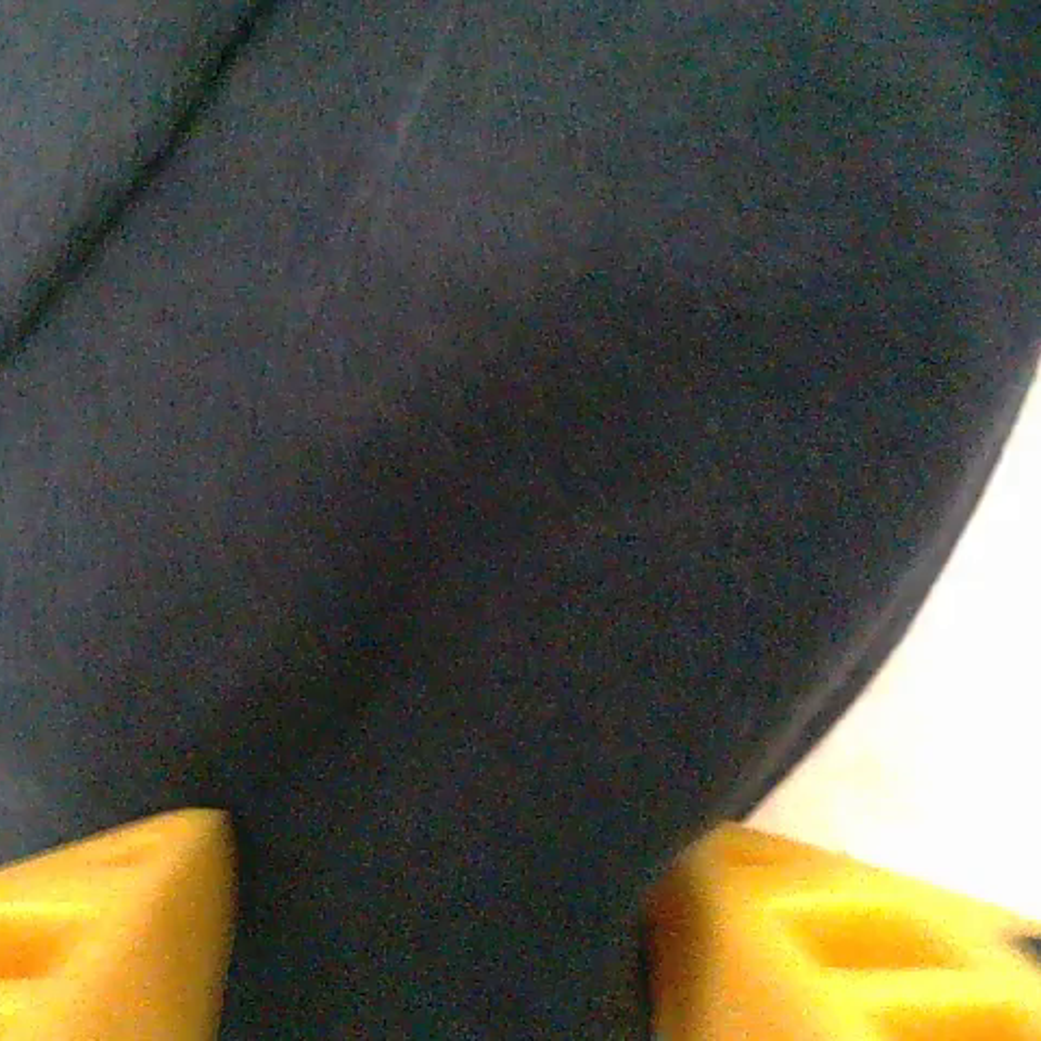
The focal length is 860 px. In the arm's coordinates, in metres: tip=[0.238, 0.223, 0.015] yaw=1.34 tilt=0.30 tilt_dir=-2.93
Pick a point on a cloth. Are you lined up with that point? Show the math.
Cloth: pixel (389, 434)
Spot straight below the gripper: (435, 852)
Gap right in the picture ≈ -0.004 m
Gap up in the picture ≈ 0.045 m
Picture right, in the arm's axes = (cos(yaw), sin(yaw)) = (cos(1.34), sin(1.34)) = (0.229, 0.973)
Picture up, in the arm's axes = (-sin(yaw), cos(yaw)) = (-0.973, 0.229)
Move = gap right · picture right + gap up · picture up = -0.004 · (0.229, 0.973) + 0.045 · (-0.973, 0.229) = (-0.045, 0.006) m
New position = tip + move = (0.238, 0.223) + (-0.045, 0.006) = (0.193, 0.229) m
Length of the move = √((-0.045)² + 0.006²) = 0.045 m
Lined up (within 0.02 m)? 0.045 ≥ 0.02, so no
